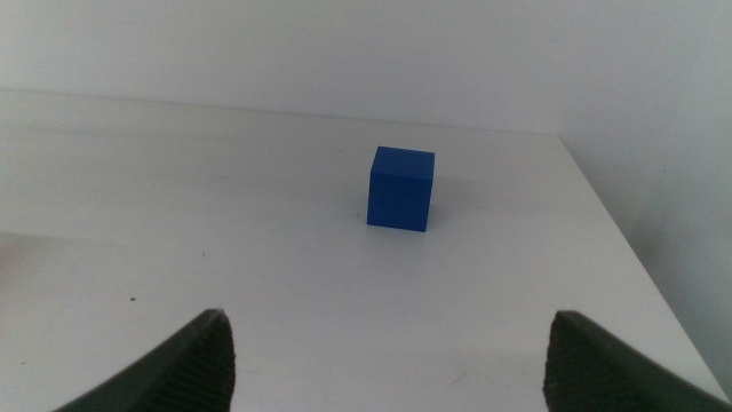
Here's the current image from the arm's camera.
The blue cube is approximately 5.1 centimetres in width.
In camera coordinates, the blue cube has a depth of 42.1 centimetres.
